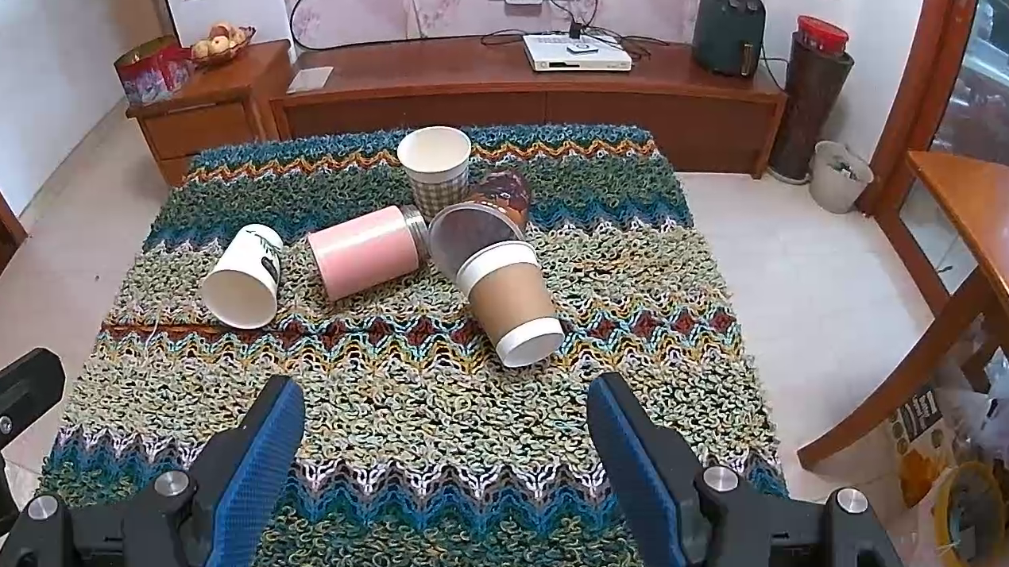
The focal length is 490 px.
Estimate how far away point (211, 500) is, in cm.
7.1
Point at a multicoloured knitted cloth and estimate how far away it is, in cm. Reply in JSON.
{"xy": [446, 565], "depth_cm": 27.9}
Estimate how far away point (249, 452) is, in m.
0.085
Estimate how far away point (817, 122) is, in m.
1.366
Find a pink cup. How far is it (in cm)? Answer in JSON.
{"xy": [362, 252], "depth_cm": 42.3}
